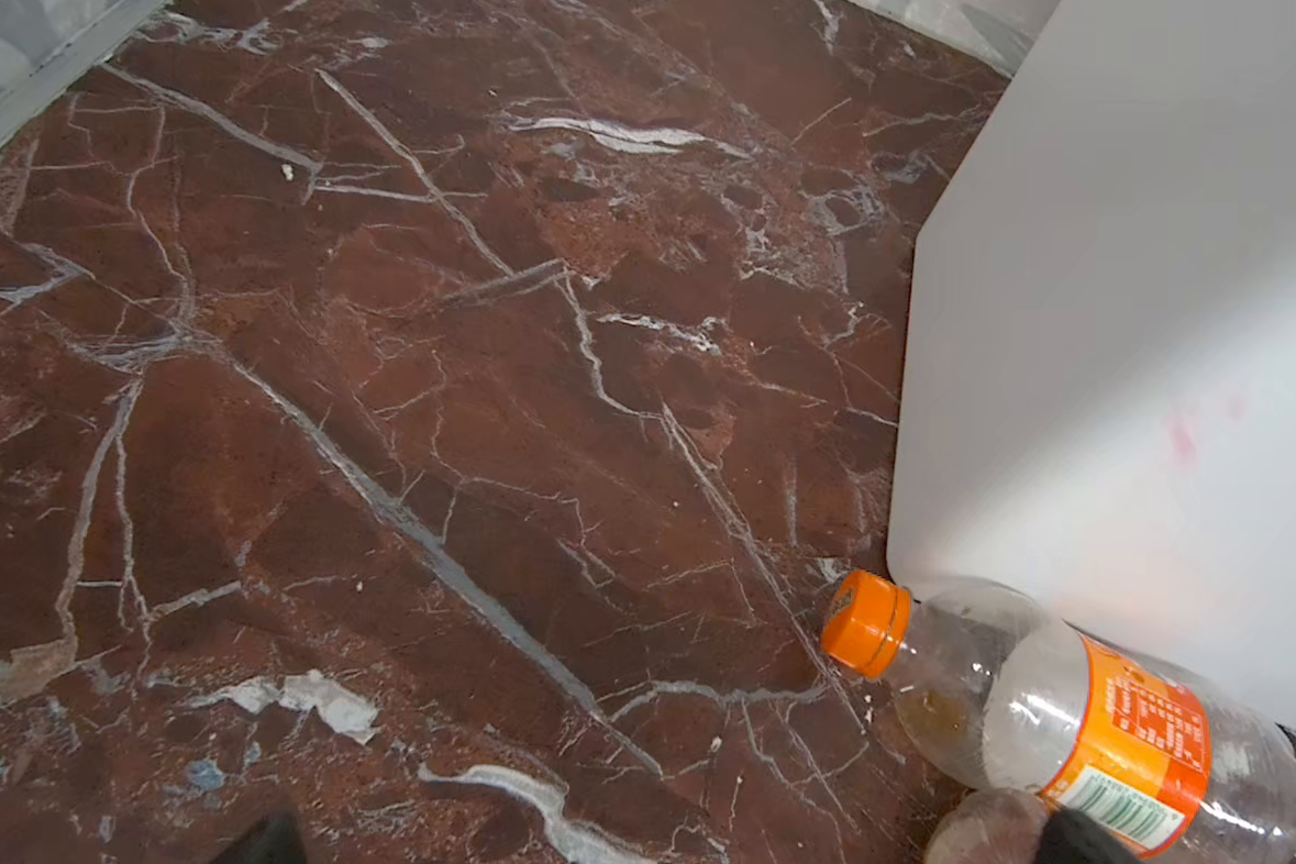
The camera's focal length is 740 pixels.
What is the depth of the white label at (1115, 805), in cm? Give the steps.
True size: about 3.3 cm
Edge pixels: (1074, 782), (1171, 837)
Size in the image = sqrt((1171 - 1074)^2 + (837 - 782)^2) = 112 px
Depth = focal length * true size / size in the image = 740 * 3.3 / 112 = 21.8 cm
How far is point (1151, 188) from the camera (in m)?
0.191
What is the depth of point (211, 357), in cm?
27.9
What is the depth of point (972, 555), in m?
0.251
